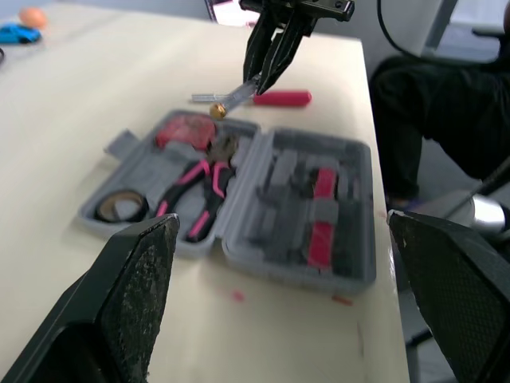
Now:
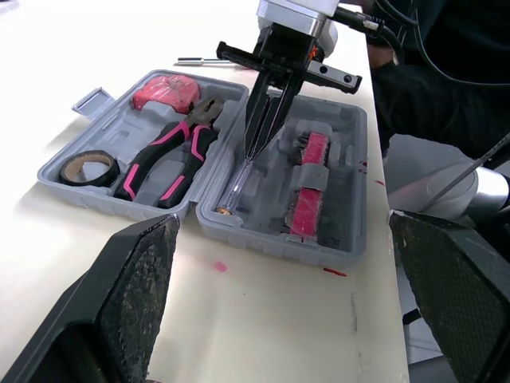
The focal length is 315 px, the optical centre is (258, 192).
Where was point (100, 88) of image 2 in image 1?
[127, 129]
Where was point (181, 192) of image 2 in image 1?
[206, 227]
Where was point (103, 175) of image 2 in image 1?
[134, 213]
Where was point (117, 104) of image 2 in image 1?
[142, 144]
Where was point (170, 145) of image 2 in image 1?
[193, 182]
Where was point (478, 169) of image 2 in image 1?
[475, 196]
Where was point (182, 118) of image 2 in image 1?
[201, 156]
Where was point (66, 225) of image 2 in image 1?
hidden
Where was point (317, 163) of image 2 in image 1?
[327, 196]
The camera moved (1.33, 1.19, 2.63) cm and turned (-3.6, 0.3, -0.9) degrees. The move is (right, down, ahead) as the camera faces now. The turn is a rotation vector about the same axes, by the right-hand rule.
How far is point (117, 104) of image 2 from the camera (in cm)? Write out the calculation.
Same point in image 1: (142, 144)
Lens distortion: small
Without the rotation = (142, 144) rotated by (3.6, -0.3, 0.9) degrees = (140, 122)
Shift in x = 140 - 117 = 23 px
Pixels from centre = 140 - 258 = -118 px
Depth = (focal length × move right - pixels from centre × move ahead) / shift = (315 × 1.33 - (-118) × 2.63) / 23 = (418.95 - (-310.34)) / 23 = 729.29 / 23 = 31.7 cm
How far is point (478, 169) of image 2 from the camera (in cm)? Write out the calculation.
Same point in image 1: (475, 196)
Lens distortion: small
Without the rotation = (475, 196) rotated by (3.6, -0.3, 0.9) degrees = (473, 180)
Shift in y = 180 - 169 = 11 px
Pixels from centre = 180 - 192 = -12 px
Depth = (focal length × move down - pixels from centre × move ahead) / shift = (315 × 1.19 - (-12) × 2.63) / 11 = (374.85 - (-31.56)) / 11 = 406.41 / 11 = 36.9 cm
